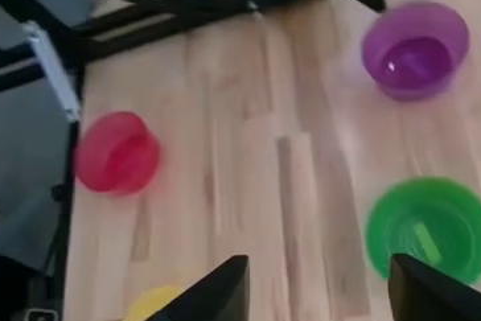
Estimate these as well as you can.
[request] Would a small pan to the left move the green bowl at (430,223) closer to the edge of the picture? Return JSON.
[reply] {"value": "yes"}
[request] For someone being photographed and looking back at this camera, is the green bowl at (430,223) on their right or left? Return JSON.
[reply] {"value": "left"}
